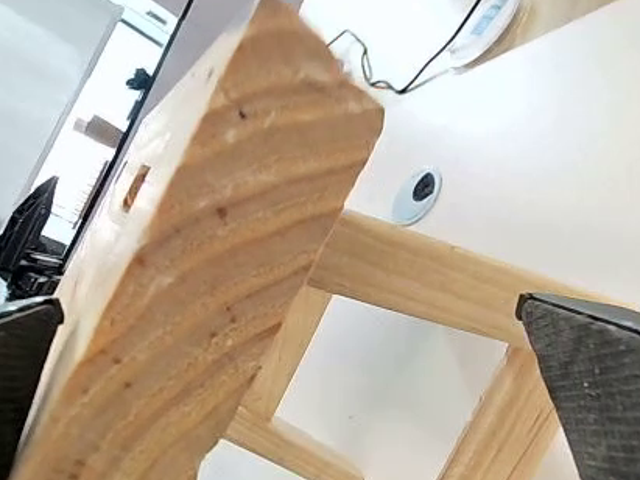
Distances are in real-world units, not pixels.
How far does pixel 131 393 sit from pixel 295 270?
1.30 inches

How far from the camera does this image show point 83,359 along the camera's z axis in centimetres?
6.7

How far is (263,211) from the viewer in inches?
3.05

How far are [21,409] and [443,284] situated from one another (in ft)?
0.330

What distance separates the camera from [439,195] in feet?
1.347

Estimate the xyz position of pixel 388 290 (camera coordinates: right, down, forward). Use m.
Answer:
(0.018, 0.013, 0.125)

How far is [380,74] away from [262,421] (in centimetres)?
50.1

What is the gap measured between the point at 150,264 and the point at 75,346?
0.019m

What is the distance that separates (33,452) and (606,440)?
0.087 m

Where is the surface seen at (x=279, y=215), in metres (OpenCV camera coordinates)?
(-0.007, -0.004, 0.079)

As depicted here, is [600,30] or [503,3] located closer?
[600,30]

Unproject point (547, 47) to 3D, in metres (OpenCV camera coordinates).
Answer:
(0.171, -0.144, 0.390)

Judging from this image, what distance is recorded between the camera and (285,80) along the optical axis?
0.258ft

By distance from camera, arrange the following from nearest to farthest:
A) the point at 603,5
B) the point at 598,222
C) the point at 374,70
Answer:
the point at 598,222 < the point at 603,5 < the point at 374,70

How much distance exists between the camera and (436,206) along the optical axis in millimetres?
408

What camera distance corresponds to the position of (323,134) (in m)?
0.082

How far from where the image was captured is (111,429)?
0.068 meters

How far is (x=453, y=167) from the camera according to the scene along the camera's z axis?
413 millimetres

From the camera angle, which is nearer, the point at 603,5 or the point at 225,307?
the point at 225,307

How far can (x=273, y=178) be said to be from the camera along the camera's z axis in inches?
3.07

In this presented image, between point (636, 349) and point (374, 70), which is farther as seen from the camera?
point (374, 70)

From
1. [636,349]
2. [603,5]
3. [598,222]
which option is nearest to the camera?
[636,349]

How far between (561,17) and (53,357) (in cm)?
45.1
